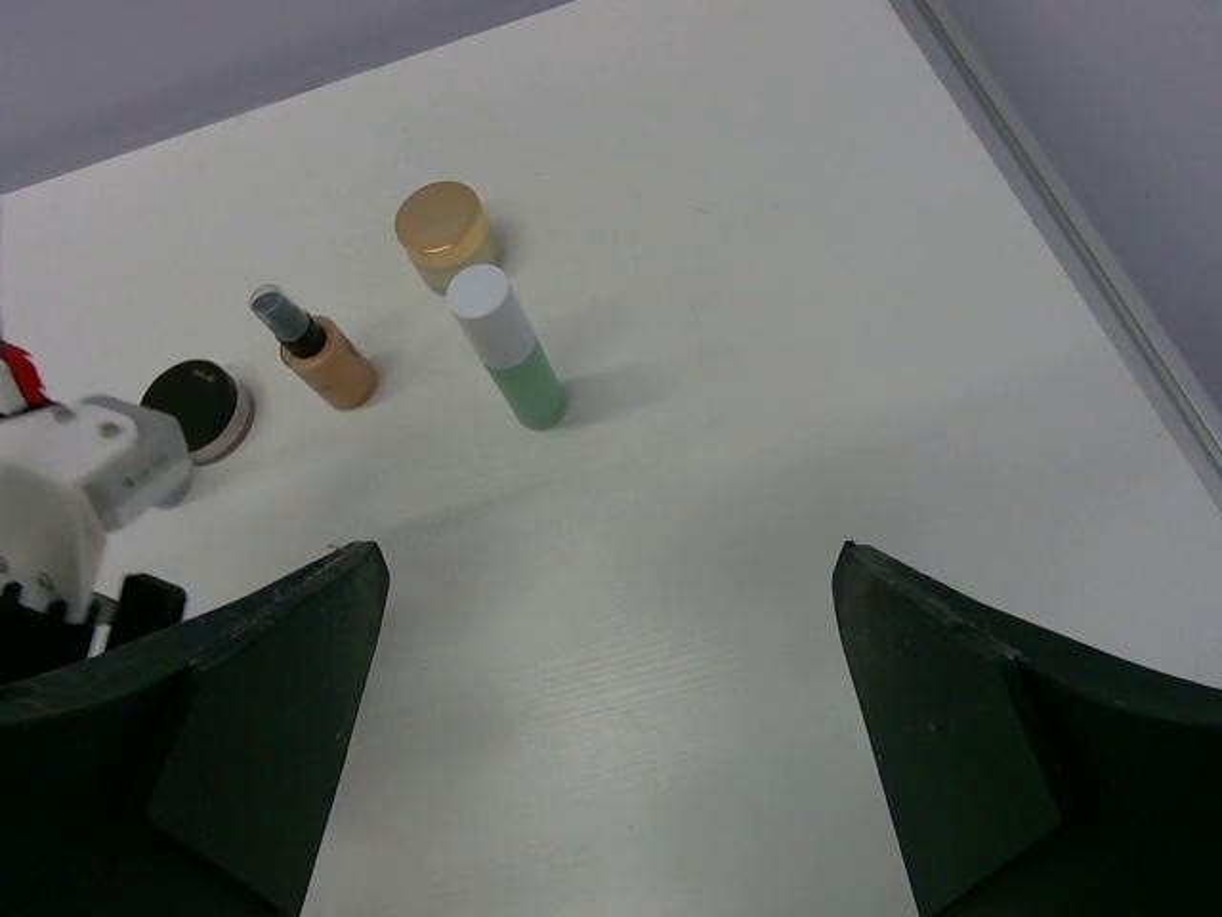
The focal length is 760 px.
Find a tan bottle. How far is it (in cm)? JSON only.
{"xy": [316, 348], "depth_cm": 41.9}
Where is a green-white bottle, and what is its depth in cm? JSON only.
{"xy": [482, 297], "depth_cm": 33.7}
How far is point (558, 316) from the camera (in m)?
0.468
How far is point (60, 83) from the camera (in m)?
0.586
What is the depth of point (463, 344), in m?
0.471
